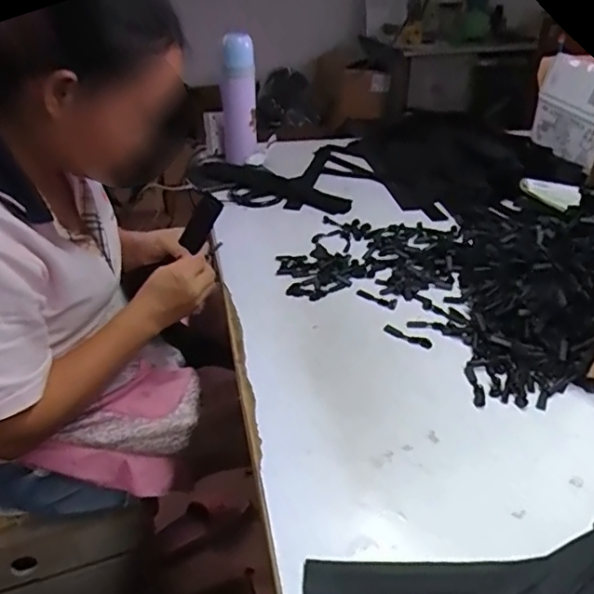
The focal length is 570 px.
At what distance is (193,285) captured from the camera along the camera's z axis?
694 millimetres

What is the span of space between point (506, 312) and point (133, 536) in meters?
0.62

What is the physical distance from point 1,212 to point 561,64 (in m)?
1.14

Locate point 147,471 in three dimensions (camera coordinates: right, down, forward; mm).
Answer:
(-196, 229, 741)

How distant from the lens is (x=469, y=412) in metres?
0.56

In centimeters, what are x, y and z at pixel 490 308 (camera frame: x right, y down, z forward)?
(23.0, 1.4, 67.4)

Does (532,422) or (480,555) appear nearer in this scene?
(480,555)

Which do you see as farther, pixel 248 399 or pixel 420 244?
pixel 420 244

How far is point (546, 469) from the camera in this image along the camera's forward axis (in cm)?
50.4

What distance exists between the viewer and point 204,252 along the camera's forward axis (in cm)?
76.5

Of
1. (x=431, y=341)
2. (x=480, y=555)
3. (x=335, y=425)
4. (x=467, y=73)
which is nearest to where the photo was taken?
(x=480, y=555)

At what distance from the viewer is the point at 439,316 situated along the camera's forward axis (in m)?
0.70

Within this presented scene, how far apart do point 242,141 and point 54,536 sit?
77.2cm

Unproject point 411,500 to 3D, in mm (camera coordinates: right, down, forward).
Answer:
(98, 173, 482)

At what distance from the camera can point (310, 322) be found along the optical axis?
2.271 feet

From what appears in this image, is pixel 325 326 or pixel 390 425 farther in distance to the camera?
pixel 325 326

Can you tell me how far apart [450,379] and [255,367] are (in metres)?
0.21

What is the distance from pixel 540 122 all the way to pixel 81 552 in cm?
120.9

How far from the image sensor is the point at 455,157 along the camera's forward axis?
96.5 cm

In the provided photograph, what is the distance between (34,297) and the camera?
0.58 metres

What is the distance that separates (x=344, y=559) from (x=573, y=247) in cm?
46.3

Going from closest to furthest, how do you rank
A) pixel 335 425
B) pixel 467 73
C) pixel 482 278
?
pixel 335 425 → pixel 482 278 → pixel 467 73

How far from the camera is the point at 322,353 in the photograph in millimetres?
638
